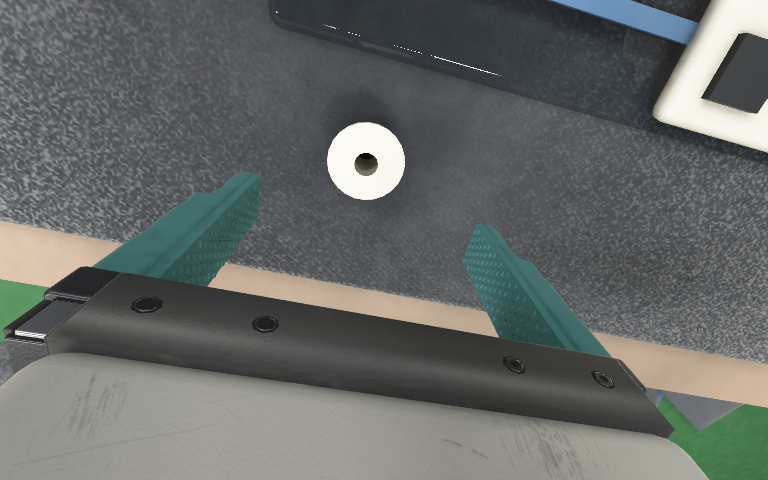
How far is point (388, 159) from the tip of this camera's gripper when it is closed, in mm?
128

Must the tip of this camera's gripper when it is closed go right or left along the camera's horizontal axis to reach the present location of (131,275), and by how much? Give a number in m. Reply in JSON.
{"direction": "left", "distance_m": 0.041}

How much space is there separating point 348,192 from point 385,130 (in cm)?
6.2

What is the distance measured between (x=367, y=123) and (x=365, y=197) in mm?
63

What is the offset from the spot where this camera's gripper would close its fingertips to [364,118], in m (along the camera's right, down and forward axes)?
(-0.011, -0.106, 0.154)

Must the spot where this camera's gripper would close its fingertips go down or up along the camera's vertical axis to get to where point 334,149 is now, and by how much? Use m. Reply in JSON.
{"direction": "up", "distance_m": 0.065}

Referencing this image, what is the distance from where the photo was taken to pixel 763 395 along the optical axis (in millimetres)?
585

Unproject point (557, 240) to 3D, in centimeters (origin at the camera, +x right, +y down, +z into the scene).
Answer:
(19.7, 0.1, 40.5)

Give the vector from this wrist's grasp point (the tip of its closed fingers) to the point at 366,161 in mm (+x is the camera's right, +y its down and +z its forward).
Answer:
(-9, -67, 164)

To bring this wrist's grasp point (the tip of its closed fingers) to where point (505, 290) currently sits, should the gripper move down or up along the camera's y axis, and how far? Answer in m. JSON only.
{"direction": "down", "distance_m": 0.030}

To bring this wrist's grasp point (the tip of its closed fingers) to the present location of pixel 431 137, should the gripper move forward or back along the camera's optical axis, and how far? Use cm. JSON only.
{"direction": "forward", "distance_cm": 16.4}

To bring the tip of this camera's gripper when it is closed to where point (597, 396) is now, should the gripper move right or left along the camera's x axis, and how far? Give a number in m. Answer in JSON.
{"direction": "right", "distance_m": 0.051}

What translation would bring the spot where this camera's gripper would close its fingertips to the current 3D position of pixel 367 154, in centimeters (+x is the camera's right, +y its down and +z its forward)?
(-0.8, -7.5, 16.9)

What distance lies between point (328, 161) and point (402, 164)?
2.47 inches

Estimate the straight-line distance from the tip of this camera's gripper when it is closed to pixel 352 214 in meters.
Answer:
0.199

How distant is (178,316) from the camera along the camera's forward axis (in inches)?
2.48

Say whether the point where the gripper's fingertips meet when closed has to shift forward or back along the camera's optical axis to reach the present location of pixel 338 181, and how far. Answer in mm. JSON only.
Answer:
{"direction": "forward", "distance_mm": 123}

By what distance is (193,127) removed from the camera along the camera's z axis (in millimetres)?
337

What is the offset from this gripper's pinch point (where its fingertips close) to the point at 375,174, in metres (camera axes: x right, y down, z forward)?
(0.001, -0.046, 0.118)

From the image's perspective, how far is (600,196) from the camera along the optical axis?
1.258 feet
